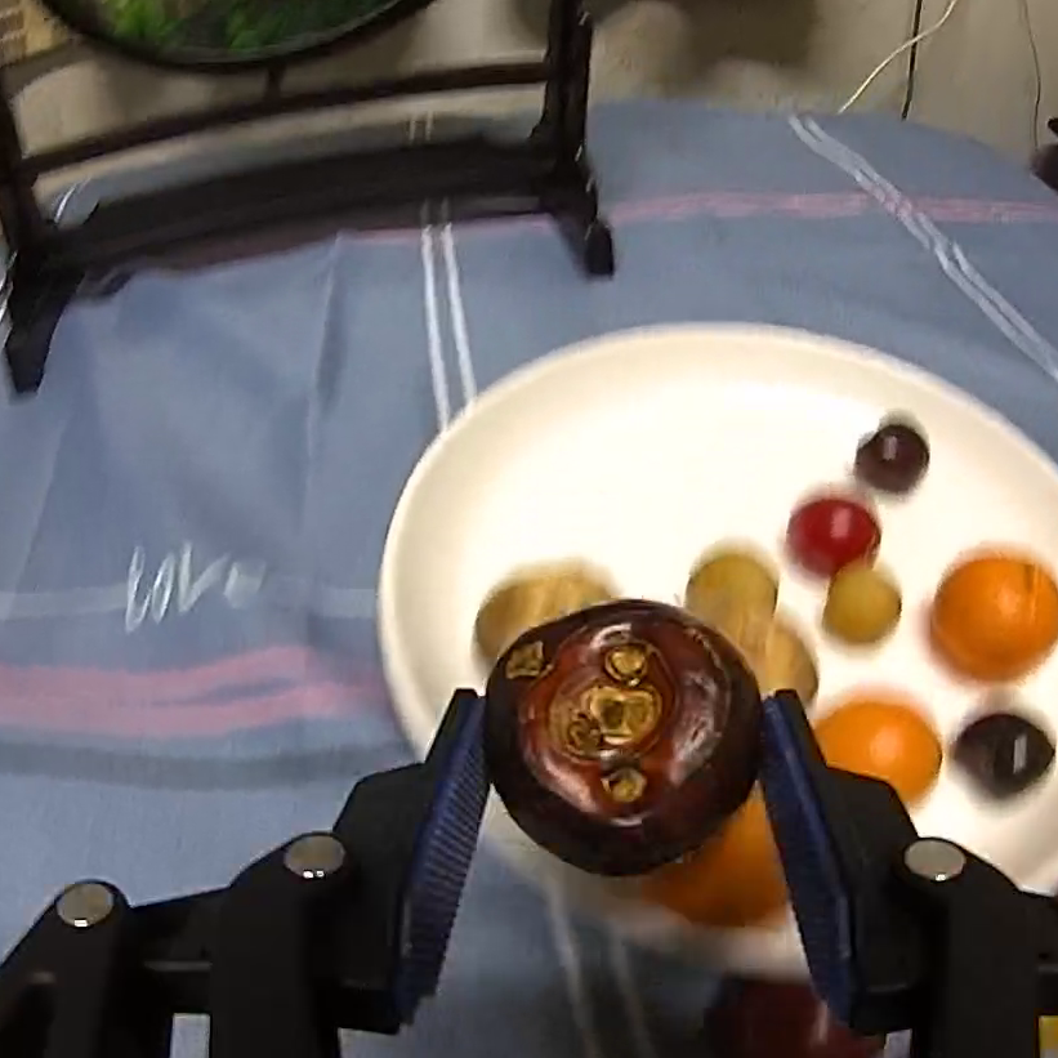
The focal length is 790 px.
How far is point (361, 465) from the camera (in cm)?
31.0
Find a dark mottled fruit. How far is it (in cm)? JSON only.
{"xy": [996, 749], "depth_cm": 20.4}
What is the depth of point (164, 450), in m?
0.303
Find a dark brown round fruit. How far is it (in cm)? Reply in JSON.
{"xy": [617, 714], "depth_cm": 10.8}
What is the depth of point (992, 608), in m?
0.228
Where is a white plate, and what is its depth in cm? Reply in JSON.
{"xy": [646, 447], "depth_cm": 31.4}
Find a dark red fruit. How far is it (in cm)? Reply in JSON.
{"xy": [775, 1034], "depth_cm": 14.9}
